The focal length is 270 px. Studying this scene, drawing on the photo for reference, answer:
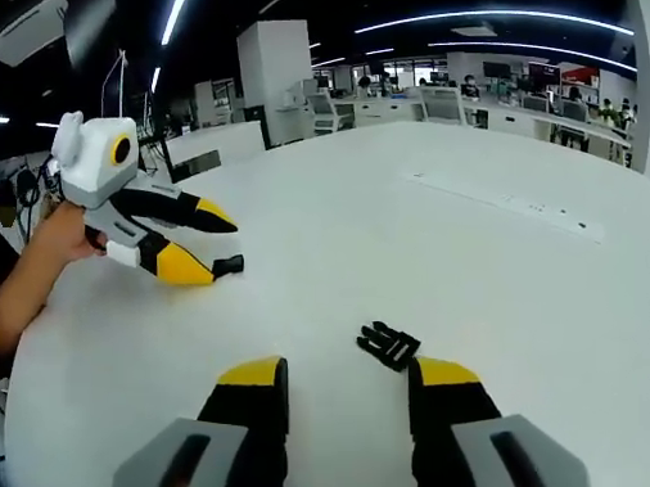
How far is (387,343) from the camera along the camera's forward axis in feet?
0.454

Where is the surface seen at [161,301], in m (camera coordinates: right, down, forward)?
(-0.144, 0.050, 0.202)

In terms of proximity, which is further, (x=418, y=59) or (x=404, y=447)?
(x=418, y=59)

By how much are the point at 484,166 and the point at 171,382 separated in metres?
0.490

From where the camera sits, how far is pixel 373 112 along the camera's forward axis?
274.8 centimetres

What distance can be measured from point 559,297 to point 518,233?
0.090 m

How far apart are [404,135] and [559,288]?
0.595 meters

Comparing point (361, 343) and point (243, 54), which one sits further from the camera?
point (243, 54)

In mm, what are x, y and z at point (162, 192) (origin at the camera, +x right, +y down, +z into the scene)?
(-165, -51, 235)

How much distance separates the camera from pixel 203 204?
252mm

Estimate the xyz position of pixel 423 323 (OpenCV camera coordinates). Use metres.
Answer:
(0.058, 0.048, 0.149)

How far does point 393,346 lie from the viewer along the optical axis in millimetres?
136

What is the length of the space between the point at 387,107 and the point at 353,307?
9.493 ft

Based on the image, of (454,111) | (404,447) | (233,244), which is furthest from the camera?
(454,111)

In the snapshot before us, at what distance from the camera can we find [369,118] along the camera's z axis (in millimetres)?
2825

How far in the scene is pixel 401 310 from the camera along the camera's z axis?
161 mm

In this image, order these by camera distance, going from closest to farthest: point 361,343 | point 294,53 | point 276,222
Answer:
point 361,343 < point 276,222 < point 294,53

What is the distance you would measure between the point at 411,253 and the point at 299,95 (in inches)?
169.51

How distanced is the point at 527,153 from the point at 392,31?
574.8 cm

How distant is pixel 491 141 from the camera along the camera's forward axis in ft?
1.787

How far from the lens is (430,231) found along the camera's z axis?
0.762 ft

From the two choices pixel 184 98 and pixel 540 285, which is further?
pixel 184 98

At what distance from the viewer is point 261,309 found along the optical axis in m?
0.181
